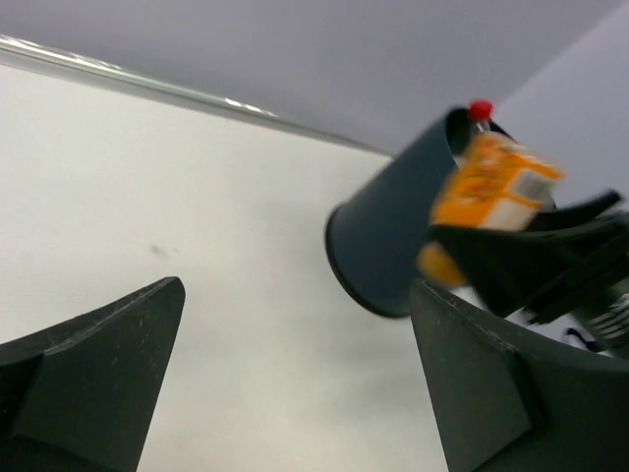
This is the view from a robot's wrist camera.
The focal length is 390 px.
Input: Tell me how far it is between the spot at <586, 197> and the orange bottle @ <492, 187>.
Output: 54.7 centimeters.
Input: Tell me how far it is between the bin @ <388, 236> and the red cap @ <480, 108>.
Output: 21.0 centimeters.
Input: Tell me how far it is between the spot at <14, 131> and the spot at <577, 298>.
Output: 59.7 centimeters.
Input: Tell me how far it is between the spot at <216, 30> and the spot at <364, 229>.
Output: 36.9 centimeters.
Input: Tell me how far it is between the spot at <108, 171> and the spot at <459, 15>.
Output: 59.8 centimeters.
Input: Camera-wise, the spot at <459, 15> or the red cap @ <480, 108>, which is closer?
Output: The red cap @ <480, 108>.
